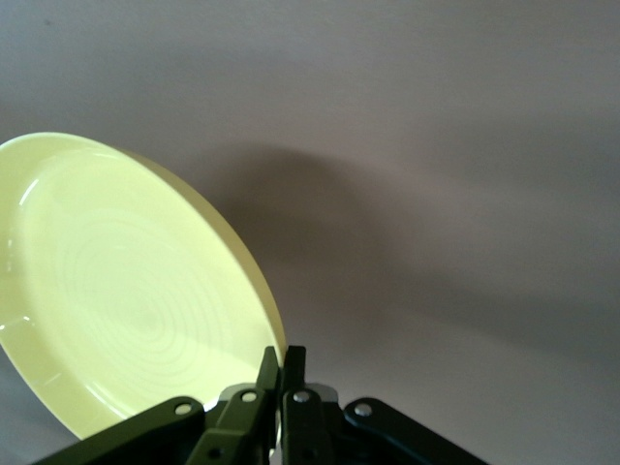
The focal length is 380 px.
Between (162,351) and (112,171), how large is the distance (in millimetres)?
95

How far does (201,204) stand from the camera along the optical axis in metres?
0.140

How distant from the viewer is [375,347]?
0.915 ft

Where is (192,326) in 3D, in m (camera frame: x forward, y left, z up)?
(0.180, 0.058, -0.045)

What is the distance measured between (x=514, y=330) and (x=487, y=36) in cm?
17.3

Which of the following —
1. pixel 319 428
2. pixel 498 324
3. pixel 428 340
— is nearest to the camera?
pixel 319 428

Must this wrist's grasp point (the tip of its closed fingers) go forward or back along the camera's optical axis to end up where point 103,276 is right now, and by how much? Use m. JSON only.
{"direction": "forward", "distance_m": 0.025}

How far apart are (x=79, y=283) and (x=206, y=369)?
0.269 ft

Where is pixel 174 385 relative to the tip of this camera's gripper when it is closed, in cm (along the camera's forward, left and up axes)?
(3.5, 6.3, -2.1)

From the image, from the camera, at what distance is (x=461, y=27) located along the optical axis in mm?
183

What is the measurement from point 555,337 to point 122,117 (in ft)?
1.071

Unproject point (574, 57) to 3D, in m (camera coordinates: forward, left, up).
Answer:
(0.173, -0.122, 0.082)

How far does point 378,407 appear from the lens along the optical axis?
0.110 meters

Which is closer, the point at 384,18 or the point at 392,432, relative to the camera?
the point at 392,432

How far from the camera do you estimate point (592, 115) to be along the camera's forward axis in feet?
0.590

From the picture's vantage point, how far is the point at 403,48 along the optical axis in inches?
7.66

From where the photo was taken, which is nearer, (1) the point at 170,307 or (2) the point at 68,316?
(1) the point at 170,307

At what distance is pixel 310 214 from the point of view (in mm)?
252

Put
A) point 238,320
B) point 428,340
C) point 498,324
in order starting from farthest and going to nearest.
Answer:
1. point 428,340
2. point 498,324
3. point 238,320

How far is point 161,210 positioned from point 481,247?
0.178m

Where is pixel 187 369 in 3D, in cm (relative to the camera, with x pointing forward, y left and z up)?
(19.2, 6.4, -7.0)

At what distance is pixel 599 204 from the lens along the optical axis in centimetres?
19.4

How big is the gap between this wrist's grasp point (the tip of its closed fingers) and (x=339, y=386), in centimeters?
16.1

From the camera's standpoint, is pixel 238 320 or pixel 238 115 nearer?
pixel 238 320

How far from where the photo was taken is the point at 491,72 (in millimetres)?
186

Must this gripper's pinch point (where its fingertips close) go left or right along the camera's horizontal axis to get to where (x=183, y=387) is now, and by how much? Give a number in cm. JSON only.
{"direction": "left", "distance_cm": 5.7}
